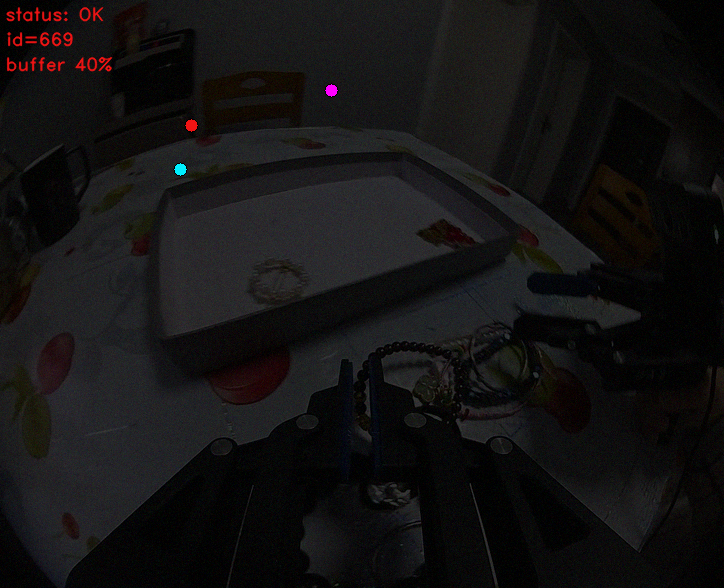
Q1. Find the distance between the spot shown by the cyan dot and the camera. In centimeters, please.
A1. Estimated at 32.3 centimeters.

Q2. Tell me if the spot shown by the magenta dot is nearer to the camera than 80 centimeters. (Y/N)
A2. N

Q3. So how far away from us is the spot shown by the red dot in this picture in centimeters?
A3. Close to 79.0 centimeters.

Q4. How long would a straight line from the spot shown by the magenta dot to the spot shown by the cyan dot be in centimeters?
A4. Best guess: 118.7 centimeters.

